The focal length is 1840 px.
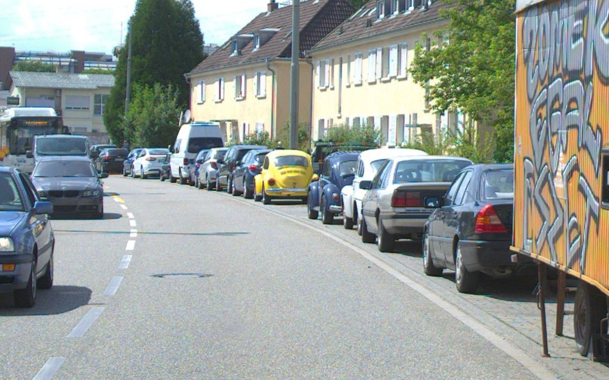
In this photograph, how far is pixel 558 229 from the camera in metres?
12.9

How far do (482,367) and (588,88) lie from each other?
223 centimetres

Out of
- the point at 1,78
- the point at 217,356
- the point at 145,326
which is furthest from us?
the point at 1,78

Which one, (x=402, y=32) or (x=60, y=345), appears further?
(x=402, y=32)

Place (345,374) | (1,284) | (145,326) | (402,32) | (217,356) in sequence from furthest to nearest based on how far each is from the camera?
(402,32) → (1,284) → (145,326) → (217,356) → (345,374)

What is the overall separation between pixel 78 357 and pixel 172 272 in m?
9.08

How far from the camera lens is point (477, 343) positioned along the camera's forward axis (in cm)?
1445

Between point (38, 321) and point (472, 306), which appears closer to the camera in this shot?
point (38, 321)

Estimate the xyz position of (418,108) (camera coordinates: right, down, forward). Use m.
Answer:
(4.77, -3.38, 76.75)

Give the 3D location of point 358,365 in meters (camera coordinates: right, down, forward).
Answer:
(0.38, 1.23, 13.00)

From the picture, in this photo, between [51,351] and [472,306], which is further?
[472,306]

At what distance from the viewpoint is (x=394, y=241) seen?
2896 centimetres

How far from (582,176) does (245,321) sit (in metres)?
5.16

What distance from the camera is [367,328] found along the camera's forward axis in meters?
15.7

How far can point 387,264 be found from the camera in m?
24.0

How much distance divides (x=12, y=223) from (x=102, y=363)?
5315 mm

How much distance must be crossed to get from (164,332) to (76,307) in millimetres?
2367

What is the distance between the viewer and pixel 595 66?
11709mm

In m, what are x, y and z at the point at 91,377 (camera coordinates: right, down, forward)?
(-1.42, 1.24, 12.27)

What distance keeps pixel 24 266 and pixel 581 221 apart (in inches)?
292

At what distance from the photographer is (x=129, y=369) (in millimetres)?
12730

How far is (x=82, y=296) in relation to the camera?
742 inches

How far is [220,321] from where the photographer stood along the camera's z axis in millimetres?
16219
